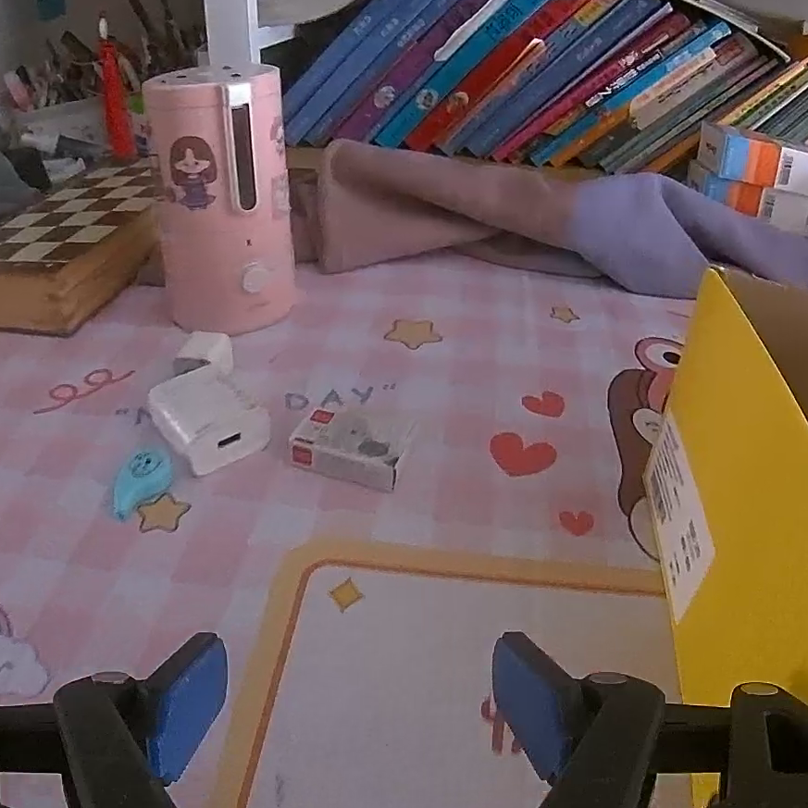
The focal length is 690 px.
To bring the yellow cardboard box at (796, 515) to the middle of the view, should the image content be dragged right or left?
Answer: left
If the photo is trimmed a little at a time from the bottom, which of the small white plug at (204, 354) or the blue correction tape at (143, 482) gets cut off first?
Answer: the blue correction tape
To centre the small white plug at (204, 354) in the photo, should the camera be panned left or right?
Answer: left
